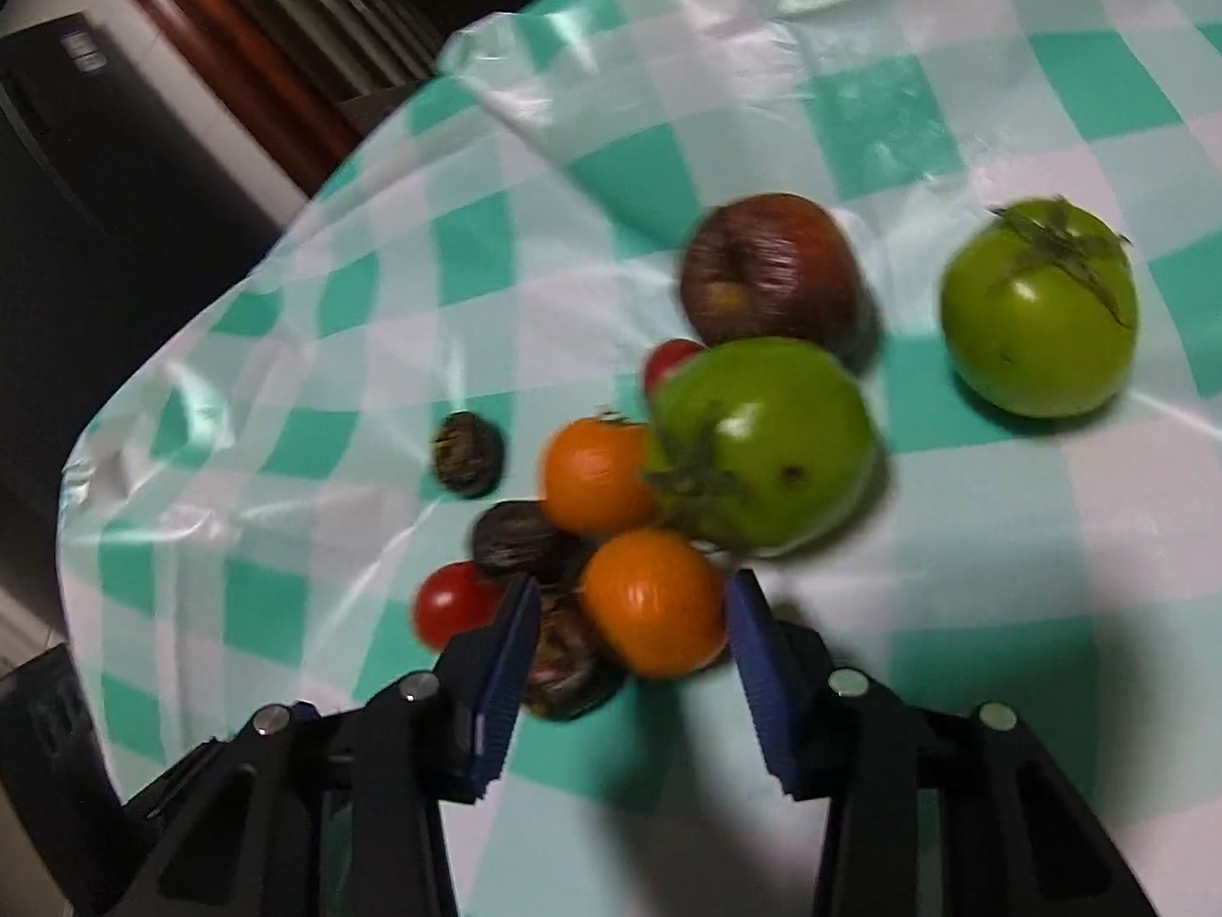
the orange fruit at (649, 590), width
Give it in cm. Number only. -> 3.2
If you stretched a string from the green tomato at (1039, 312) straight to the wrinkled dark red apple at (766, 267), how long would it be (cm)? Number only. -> 7.8
